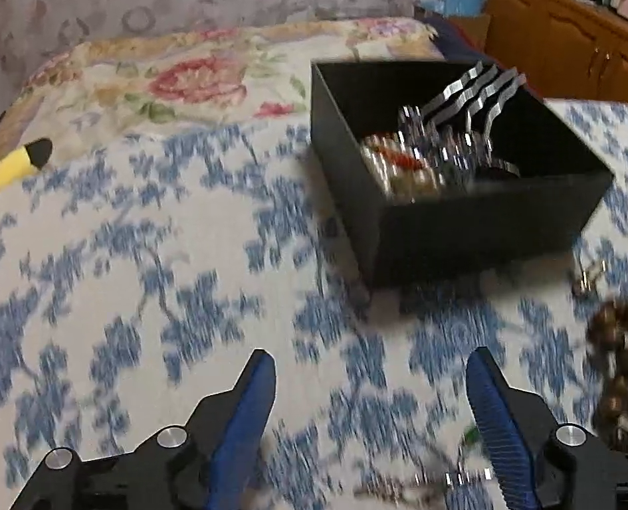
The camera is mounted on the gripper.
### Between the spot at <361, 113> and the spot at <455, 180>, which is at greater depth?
The spot at <361, 113>

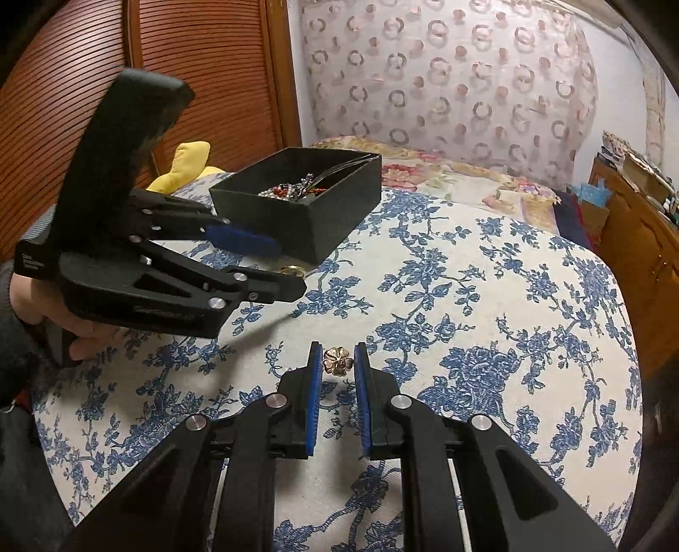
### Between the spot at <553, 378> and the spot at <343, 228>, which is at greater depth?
The spot at <343, 228>

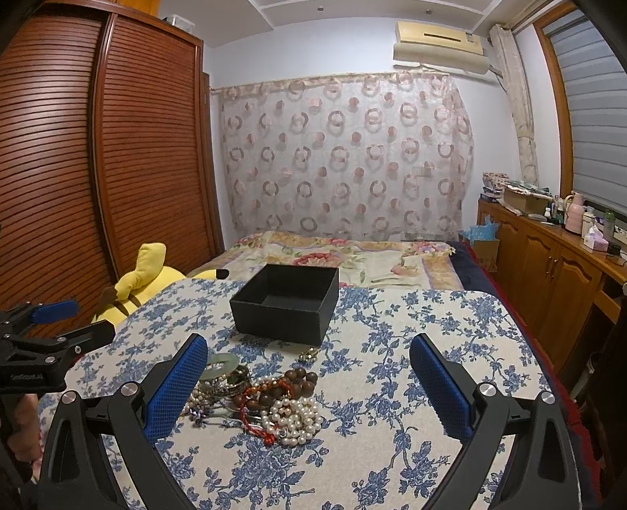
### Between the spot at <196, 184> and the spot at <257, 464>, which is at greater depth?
The spot at <196, 184>

